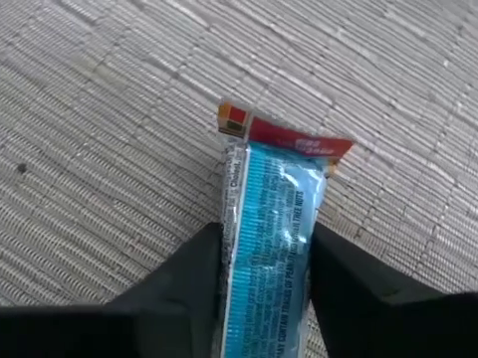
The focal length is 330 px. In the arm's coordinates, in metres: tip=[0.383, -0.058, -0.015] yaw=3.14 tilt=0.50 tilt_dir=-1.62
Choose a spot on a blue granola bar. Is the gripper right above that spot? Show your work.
Blue granola bar: at (269, 215)
Spot straight below the gripper: (259, 235)
Gap right in the image ≈ 0.001 m
Gap up in the image ≈ 0.006 m
Image right, in the arm's axes = (cos(yaw), sin(yaw)) = (cos(3.14), sin(3.14)) = (-1.000, 0.002)
Image up, in the arm's axes = (-sin(yaw), cos(yaw)) = (-0.002, -1.000)
Move = gap right × image right + gap up × image up = 0.001 × (-1.000, 0.002) + 0.006 × (-0.002, -1.000) = (-0.001, -0.006) m
Goal = tip + move = (0.383, -0.058) + (-0.001, -0.006) = (0.382, -0.064) m
Length of the move = √((-0.001)² + (-0.006)²) = 0.006 m
Lined up (within 0.02 m)? 0.006 < 0.02, so yes
